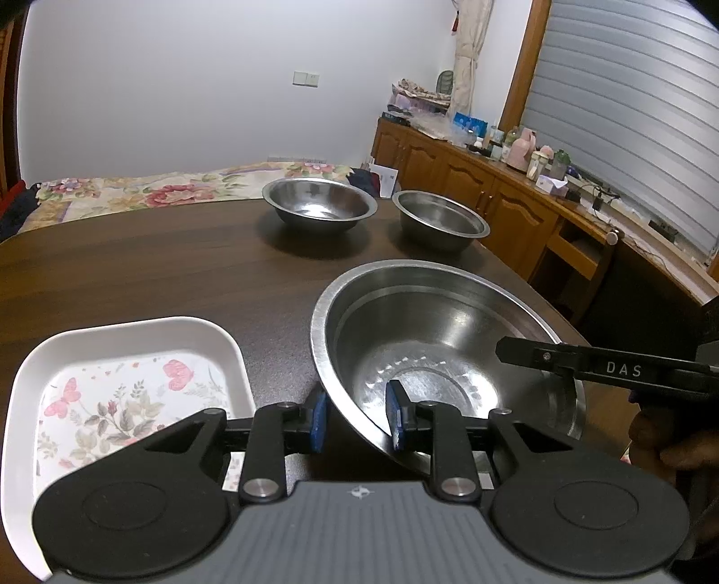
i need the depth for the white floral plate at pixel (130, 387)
6.3 inches
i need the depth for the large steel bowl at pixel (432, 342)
9.6 inches
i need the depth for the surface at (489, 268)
16.2 inches
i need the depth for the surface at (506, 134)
64.1 inches
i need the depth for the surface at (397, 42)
68.8 inches
